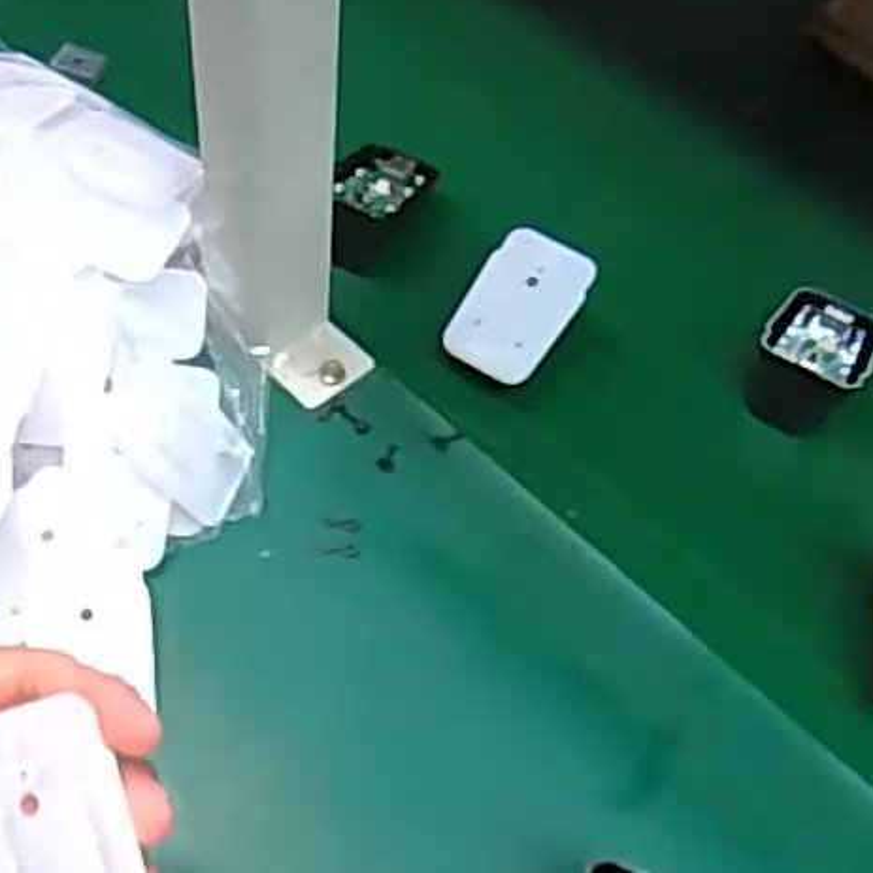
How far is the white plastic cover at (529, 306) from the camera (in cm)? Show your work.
Edges: (559, 242), (479, 373)
Actual size ≈ 6.8 cm
Apparent size = sqrt((559 - 479)^2 + (373 - 242)^2) = 153 px
Focal length ≈ 1200 px
Depth = focal length * actual size / apparent size = 1200 * 6.8 / 153 = 53.3 cm
